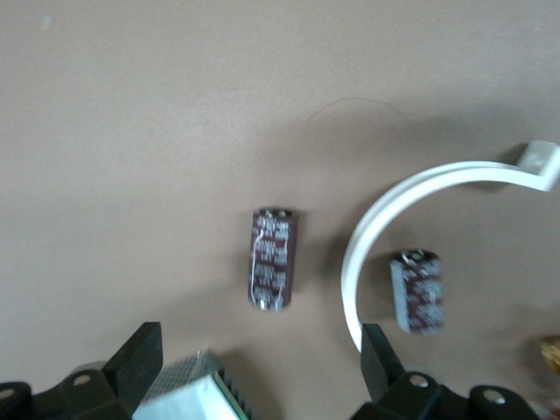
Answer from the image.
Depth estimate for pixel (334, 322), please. It's roughly 0.247 metres from the lens.
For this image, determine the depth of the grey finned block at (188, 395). It's roughly 0.225 metres from the lens.
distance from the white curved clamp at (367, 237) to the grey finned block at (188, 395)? 0.158 metres or so.
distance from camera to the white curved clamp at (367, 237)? Roughly 0.206 metres from the viewpoint.
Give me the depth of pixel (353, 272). It's roughly 0.212 metres from the lens.
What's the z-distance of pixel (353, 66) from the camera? Looks like 0.206 metres.
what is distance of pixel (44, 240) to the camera Maybe 0.248 metres.
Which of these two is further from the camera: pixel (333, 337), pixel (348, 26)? The farther one is pixel (333, 337).
